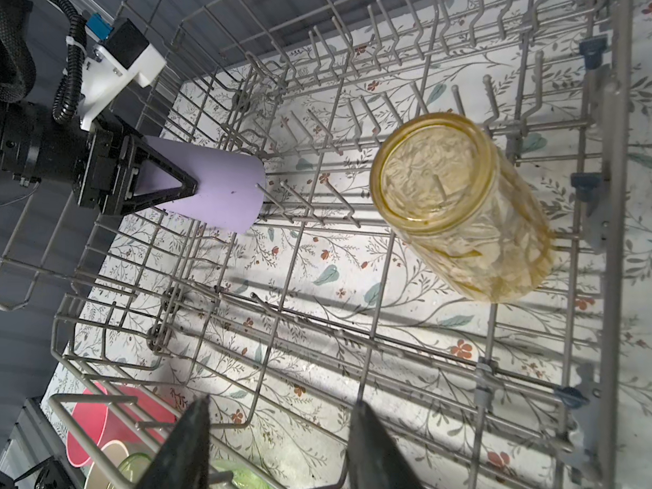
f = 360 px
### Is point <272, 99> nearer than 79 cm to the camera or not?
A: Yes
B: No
A: Yes

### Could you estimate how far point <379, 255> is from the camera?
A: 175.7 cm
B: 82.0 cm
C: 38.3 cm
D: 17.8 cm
C: 38.3 cm

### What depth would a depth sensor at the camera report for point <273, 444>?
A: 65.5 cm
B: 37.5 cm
B: 37.5 cm

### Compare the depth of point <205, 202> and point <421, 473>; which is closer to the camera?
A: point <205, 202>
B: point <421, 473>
B: point <421, 473>

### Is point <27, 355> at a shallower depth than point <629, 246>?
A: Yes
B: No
B: No

